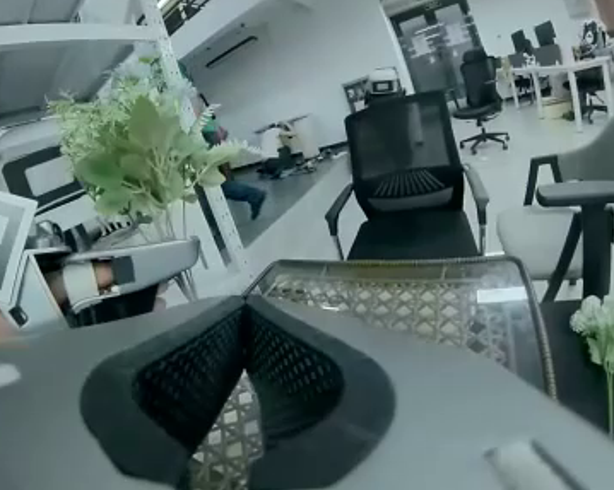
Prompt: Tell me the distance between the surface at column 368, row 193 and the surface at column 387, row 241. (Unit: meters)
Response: 0.257 m

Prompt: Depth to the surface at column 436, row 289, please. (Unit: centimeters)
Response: 54.6 cm

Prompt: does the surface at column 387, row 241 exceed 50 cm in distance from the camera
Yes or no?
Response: Yes

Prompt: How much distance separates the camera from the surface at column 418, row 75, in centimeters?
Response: 428.1 cm

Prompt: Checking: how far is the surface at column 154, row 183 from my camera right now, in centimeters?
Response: 18.9 cm

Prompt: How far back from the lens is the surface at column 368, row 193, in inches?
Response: 48.9 in

